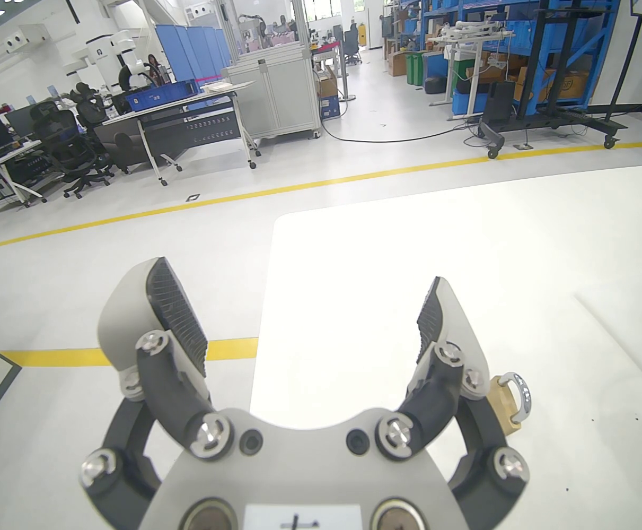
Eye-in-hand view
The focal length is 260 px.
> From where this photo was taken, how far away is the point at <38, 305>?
Around 1.60 m
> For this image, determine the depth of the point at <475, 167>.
Around 1.98 m
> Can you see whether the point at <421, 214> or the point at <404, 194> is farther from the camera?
The point at <404, 194>
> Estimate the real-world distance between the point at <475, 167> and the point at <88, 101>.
Around 4.49 m
